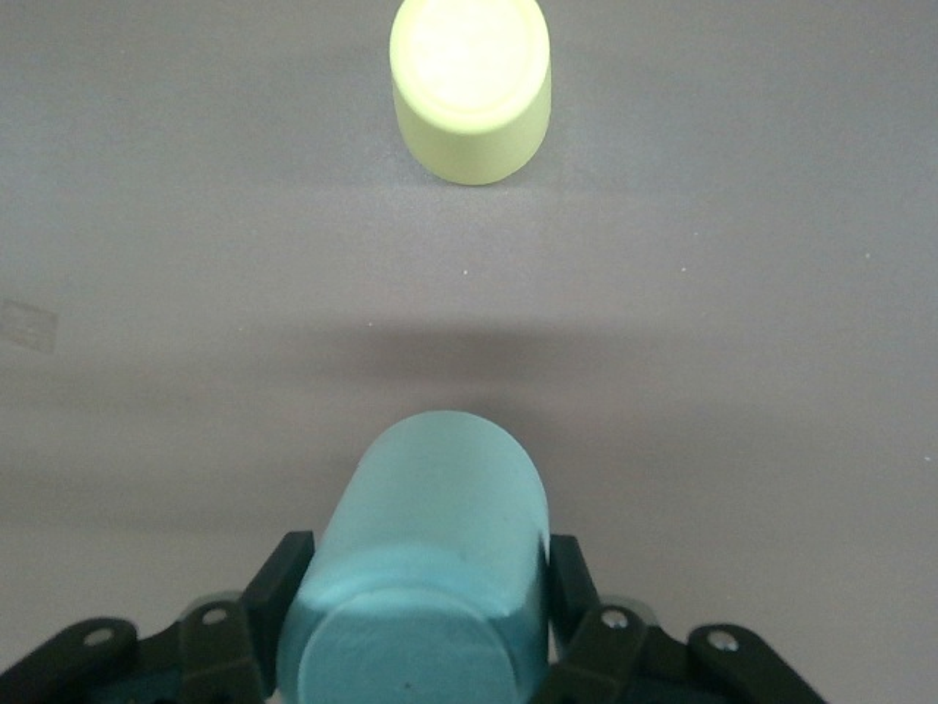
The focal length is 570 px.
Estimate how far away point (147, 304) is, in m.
0.297
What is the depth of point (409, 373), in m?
0.301
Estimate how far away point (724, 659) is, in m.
0.099
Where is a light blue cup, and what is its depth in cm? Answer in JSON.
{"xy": [418, 607], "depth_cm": 11.1}
